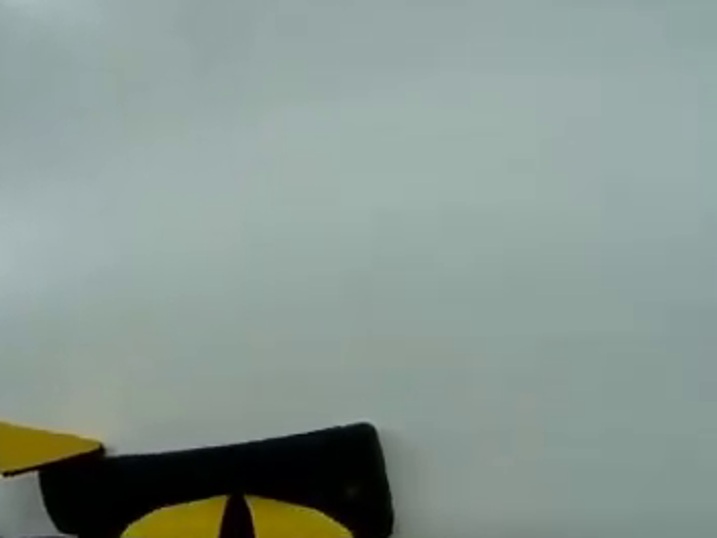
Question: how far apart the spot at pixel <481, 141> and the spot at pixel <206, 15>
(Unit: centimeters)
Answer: Roughly 14.3 cm in a straight line.

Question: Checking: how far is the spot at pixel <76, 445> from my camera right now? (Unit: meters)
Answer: Roughly 0.132 m.

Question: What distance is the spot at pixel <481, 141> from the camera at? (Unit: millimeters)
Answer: 133 mm or so.

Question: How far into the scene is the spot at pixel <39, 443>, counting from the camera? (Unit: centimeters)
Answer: 11.9 cm from the camera.

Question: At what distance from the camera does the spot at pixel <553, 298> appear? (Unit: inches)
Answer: The camera is 4.7 in from the spot at pixel <553, 298>.

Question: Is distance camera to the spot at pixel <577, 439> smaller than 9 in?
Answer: Yes.

